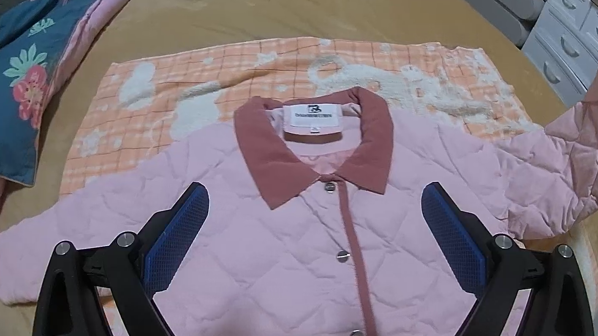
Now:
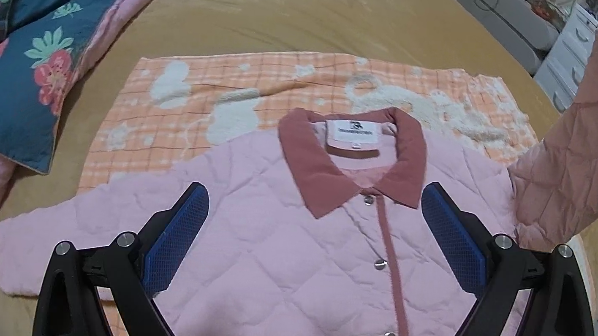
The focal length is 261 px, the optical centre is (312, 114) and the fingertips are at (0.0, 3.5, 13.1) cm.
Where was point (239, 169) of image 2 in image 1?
[195, 163]
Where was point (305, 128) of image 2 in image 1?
[261, 116]
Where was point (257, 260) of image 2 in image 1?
[213, 254]
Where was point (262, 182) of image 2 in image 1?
[217, 174]
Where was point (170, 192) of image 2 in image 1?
[132, 190]
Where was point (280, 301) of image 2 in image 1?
[237, 296]
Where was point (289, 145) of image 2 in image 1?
[244, 135]
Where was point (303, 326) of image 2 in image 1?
[262, 323]
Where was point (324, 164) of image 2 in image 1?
[280, 152]
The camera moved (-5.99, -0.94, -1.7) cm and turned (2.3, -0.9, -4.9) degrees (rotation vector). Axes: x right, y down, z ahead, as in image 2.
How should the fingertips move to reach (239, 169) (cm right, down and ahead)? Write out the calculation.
In image 1: (195, 163)
Lens distortion: too large to triangulate
Depth ≈ 34.7 cm
Right of the camera ≈ -10.2 cm
Down from the camera ≈ 7.7 cm
From the fingertips = (right, down, depth) − fingertips = (-10.2, 7.7, 34.7) − (0.0, 3.5, 13.1) = (-10.2, 4.2, 21.6) cm
Is that point where the fingertips would close? no
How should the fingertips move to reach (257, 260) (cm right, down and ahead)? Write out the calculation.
In image 1: (213, 254)
Lens distortion: too large to triangulate
Depth ≈ 26.7 cm
Right of the camera ≈ -6.5 cm
Down from the camera ≈ 17.1 cm
From the fingertips = (right, down, depth) − fingertips = (-6.5, 17.1, 26.7) − (0.0, 3.5, 13.1) = (-6.5, 13.6, 13.6) cm
Is that point where the fingertips would close? no
